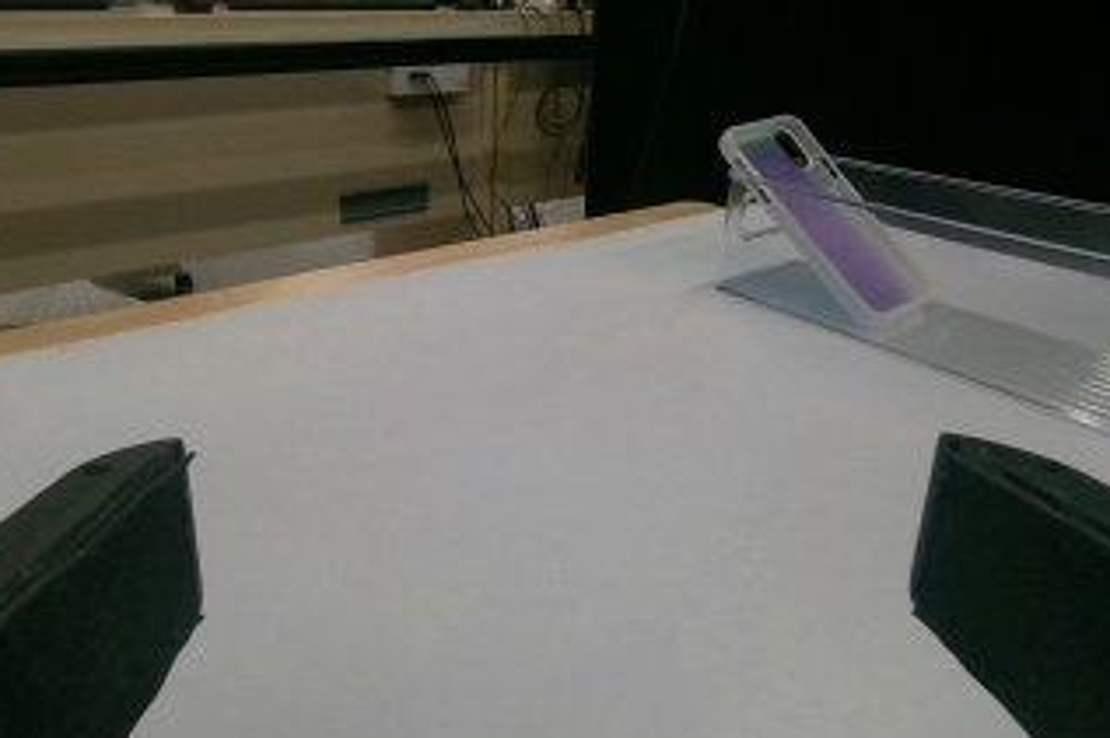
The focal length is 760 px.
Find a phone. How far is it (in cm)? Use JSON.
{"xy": [775, 152], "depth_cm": 46.5}
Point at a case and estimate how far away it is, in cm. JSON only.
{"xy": [1069, 313], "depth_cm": 44.2}
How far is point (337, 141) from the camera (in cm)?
150.3
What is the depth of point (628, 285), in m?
0.488
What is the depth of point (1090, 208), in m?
0.387
